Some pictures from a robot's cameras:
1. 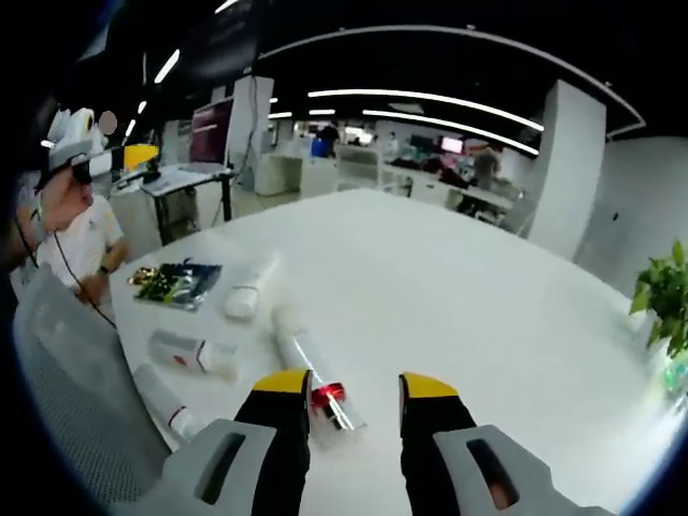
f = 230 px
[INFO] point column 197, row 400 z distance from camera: 6.3 inches
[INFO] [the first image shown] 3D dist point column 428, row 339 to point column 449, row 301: 4.3 inches
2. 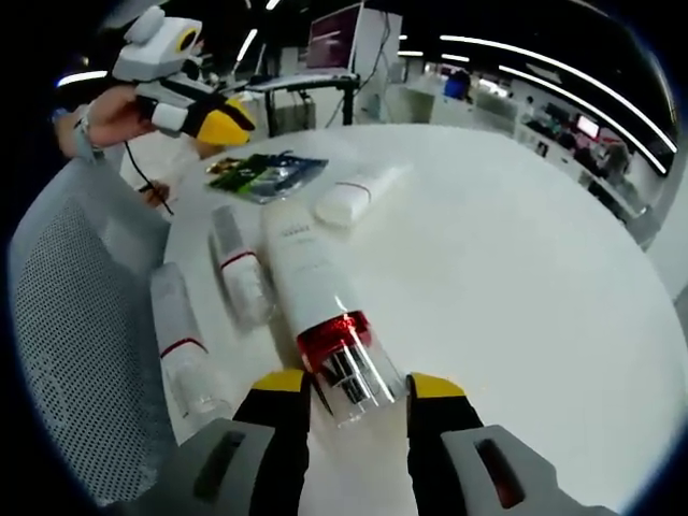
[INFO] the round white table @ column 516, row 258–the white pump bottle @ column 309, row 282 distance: 8.3 inches
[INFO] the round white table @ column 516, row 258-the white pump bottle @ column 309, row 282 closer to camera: the white pump bottle
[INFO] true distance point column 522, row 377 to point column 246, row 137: 11.8 inches
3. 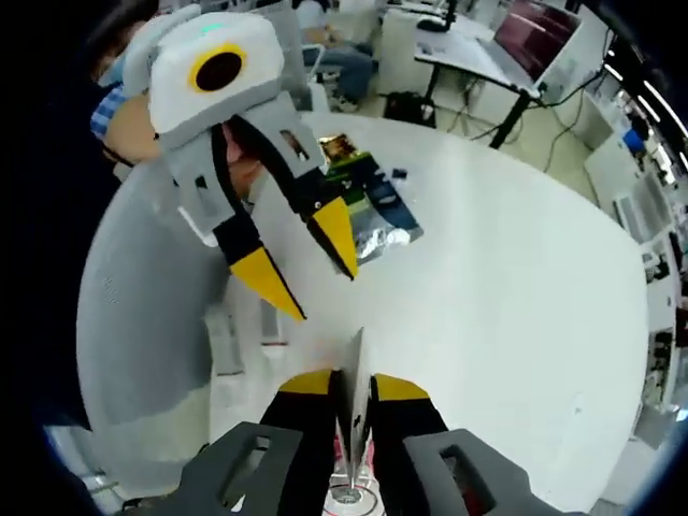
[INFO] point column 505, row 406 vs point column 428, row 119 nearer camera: point column 505, row 406
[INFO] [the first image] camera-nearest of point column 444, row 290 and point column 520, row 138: point column 444, row 290
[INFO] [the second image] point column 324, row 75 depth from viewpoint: 17.3 inches
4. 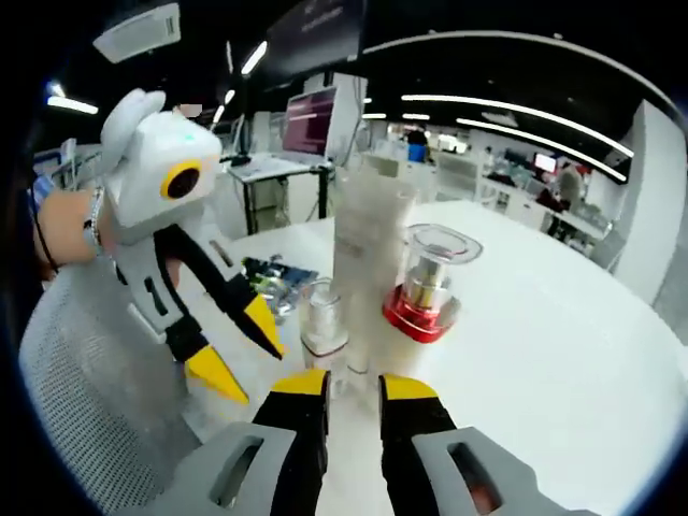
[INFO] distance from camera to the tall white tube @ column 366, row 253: 5.2 inches
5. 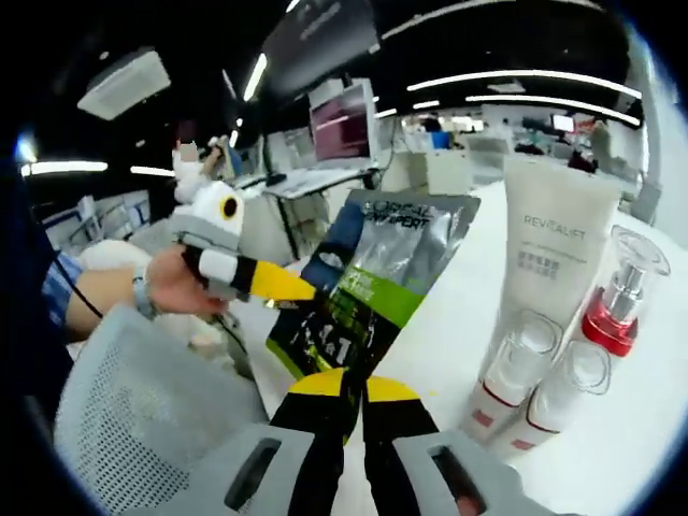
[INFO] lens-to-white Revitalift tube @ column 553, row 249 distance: 3.0 inches
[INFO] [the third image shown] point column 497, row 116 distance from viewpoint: 50.9 inches
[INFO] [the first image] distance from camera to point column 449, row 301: 14.6 inches
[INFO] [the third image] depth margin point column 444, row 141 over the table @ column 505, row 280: 2.9 inches
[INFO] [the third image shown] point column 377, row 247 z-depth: 10.7 inches
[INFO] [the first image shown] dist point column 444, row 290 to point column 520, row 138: 217.0 inches
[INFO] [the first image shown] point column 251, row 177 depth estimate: 128.6 inches
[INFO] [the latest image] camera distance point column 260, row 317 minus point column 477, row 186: -56.8 inches
